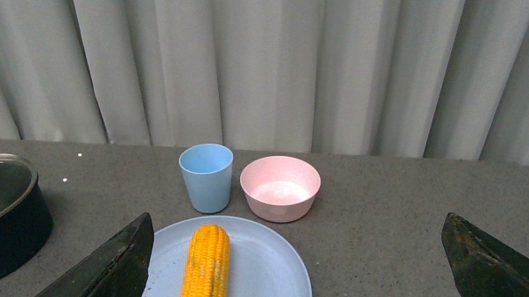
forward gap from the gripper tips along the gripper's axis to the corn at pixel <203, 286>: 160 millimeters
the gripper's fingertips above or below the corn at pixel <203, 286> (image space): above
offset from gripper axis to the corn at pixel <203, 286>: 68 millimeters left, 236 millimeters down
